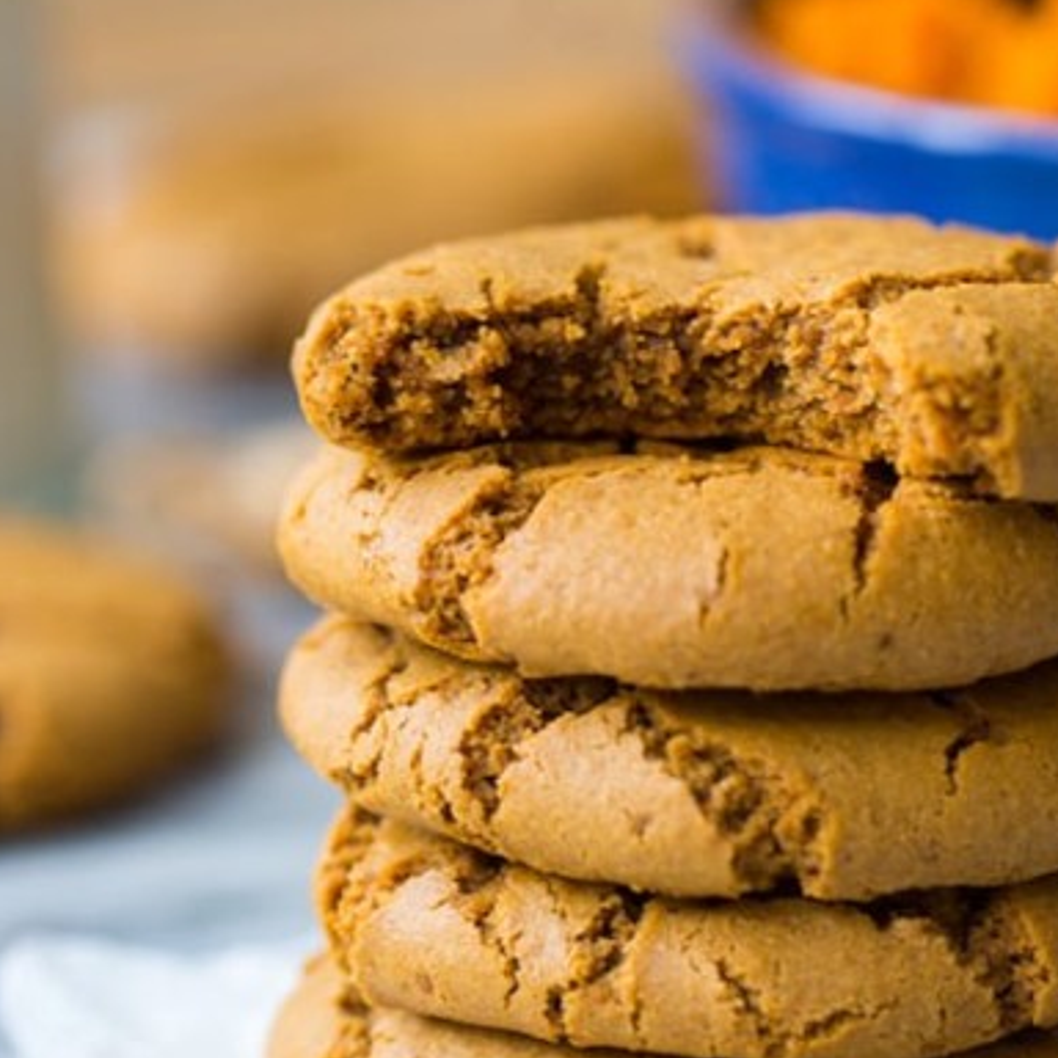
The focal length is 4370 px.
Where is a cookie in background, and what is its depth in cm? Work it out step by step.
Position in the image: (337, 194)
Edge pixels: (56, 260), (690, 111)
Apparent span = sqrt((690 - 56)^2 + (260 - 111)^2) = 651 px
True span: about 8.0 cm
Distance from the camera = focal length * true span / apparent span = 4370 * 8.0 / 651 = 53.7 cm
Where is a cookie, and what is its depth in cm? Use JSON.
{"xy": [786, 767], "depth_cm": 28.2}
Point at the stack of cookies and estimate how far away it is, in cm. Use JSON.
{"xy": [775, 703], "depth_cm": 28.6}
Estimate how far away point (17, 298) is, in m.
0.482
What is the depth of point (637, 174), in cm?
53.7
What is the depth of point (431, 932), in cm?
29.0
